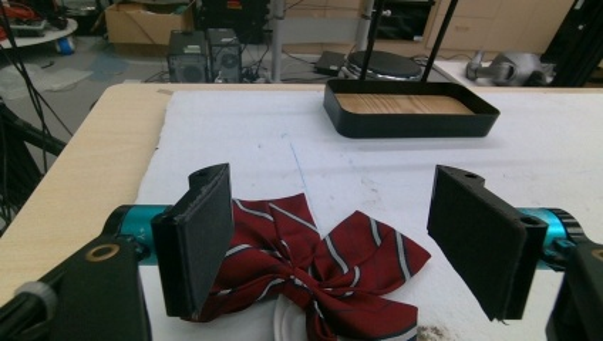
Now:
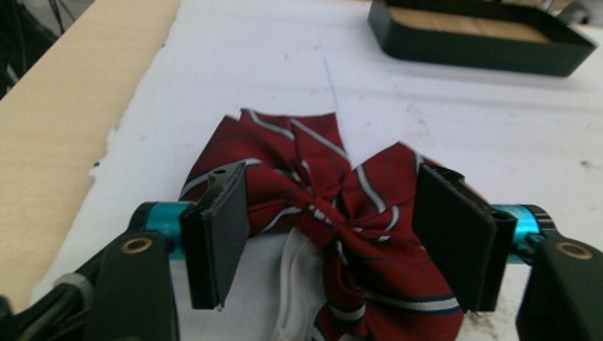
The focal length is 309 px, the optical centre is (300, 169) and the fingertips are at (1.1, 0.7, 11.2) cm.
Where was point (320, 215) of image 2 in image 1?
[299, 282]
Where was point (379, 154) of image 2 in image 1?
[341, 223]
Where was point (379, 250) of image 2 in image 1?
[345, 304]
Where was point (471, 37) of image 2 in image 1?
[404, 116]
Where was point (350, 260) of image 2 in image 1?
[325, 314]
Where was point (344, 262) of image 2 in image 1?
[321, 316]
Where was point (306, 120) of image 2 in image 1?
[281, 201]
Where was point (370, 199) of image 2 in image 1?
[337, 263]
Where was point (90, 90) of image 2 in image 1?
[96, 193]
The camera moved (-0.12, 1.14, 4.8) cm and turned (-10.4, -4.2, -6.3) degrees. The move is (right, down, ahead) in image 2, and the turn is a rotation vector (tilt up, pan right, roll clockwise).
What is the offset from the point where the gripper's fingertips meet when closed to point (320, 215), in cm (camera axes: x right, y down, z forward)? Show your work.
In image 1: (299, 282)
Lens distortion: small
Without the rotation = (299, 282) rotated by (10.4, 4.2, 6.3) degrees = (312, 222)
Parallax in x = 312 - 320 = -8 px, too small to triangulate
Depth ≈ 12.6 cm
Right of the camera = (x - centre x) · depth / focal length = (320 - 300) · 12.6 / 309 = 0.8 cm
Down from the camera = (y - centre y) · depth / focal length = (215 - 169) · 12.6 / 309 = 1.9 cm
Offset = (right, down, depth) - fingertips = (0.8, 1.9, 12.6) - (1.1, 0.7, 11.2) = (-0.3, 1.2, 1.4) cm
Would the fingertips close on that exact spot? maybe
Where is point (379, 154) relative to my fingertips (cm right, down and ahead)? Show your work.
In image 1: (341, 223)
Lens distortion: small
Without the rotation = (341, 223) rotated by (10.4, 4.2, 6.3) degrees = (360, 172)
Parallax in x = 360 - 379 = -19 px
Pixels from centre = 360 - 300 = 60 px
Depth = (focal length · move right - pixels from centre · move ahead) / parallax = (309 · (-0.12) - 60 · 4.8) / (-19) = (-37.08 - 288) / (-19) = -325.08 / (-19) = 17.1 cm
Right of the camera = (x - centre x) · depth / focal length = (379 - 300) · 17.1 / 309 = 4.4 cm
Down from the camera = (y - centre y) · depth / focal length = (154 - 169) · 17.1 / 309 = -0.8 cm
Offset = (right, down, depth) - fingertips = (4.4, -0.8, 17.1) - (1.1, 0.7, 11.2) = (3.3, -1.5, 5.9) cm
Would the fingertips close on that exact spot? no
